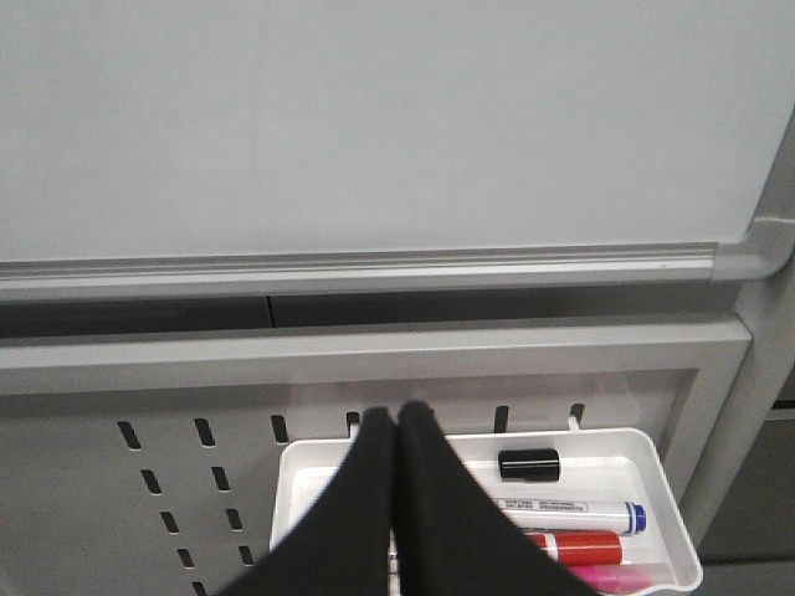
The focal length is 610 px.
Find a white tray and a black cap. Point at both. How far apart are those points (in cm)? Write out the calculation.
White tray: at (611, 465), depth: about 35.2 cm
Black cap: at (528, 465), depth: about 34.2 cm
Difference in the image plane: about 5.0 cm
Depth difference = 35.2 - 34.2 = 1.0 cm
Total distance = sqrt(difference in the image plane^2 + depth difference^2) = sqrt(5.0^2 + 1.0^2) = 5.1 cm
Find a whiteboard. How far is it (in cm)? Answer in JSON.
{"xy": [282, 127], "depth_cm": 23.2}
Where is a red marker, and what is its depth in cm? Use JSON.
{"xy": [569, 549], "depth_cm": 31.9}
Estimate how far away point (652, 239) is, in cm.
27.4
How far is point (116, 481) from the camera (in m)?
0.367
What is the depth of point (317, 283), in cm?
28.1
